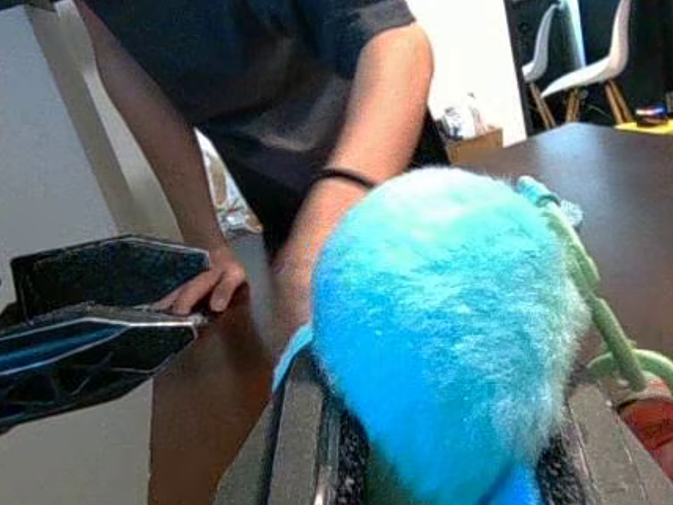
lens-to-surface at (389,439) distance - 0.08m
the surface at (574,375) → the surface at (389,439) length - 0.03m
range to the surface at (231,145) - 0.87m
the surface at (574,375) z distance from camera - 0.09m
the surface at (464,313) distance from the surface at (231,145) - 0.82m
